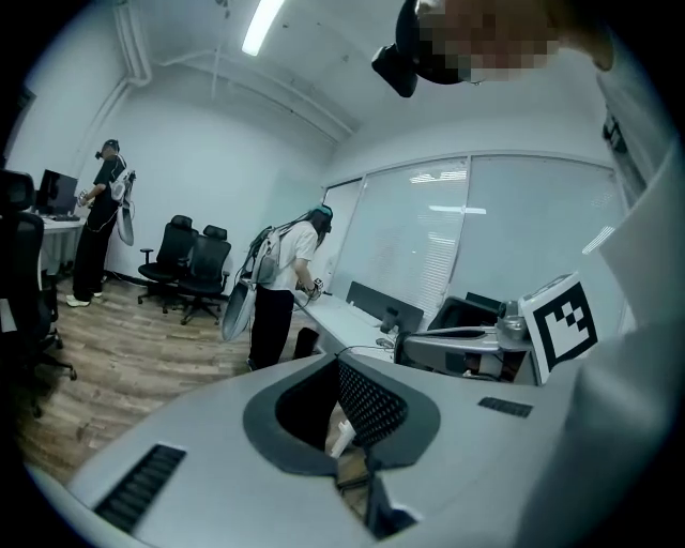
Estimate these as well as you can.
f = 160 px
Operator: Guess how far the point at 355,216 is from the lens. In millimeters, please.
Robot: Around 1946mm.
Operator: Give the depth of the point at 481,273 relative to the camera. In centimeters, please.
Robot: I'd estimate 89.6cm.
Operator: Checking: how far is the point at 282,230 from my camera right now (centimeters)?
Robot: It's about 114.9cm away.
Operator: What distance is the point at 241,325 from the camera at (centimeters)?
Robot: I'd say 97.5cm.
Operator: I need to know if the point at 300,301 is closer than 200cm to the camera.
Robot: yes
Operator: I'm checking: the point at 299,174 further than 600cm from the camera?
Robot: no
